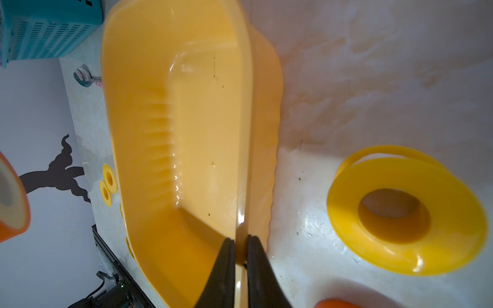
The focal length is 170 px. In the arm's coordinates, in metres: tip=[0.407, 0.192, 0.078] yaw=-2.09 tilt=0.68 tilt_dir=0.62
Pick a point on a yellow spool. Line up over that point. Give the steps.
Yellow spool: at (405, 216)
Where the gripper would land: (256, 234)
Gap right in the image ≈ 0.070 m
Gap up in the image ≈ 0.014 m
Image right, in the arm's axes = (cos(yaw), sin(yaw)) = (cos(-2.09), sin(-2.09)) = (-0.496, -0.868)
Image up, in the arm's axes = (-sin(yaw), cos(yaw)) = (0.868, -0.496)
Move = gap right · image right + gap up · image up = 0.070 · (-0.496, -0.868) + 0.014 · (0.868, -0.496) = (-0.023, -0.068) m
Goal = tip + move = (0.407, 0.192) + (-0.023, -0.068) = (0.384, 0.124) m
Distance to move = √((-0.023)² + (-0.068)²) = 0.072 m
Lined up already (within 0.02 m)? 0.072 ≥ 0.02, so no
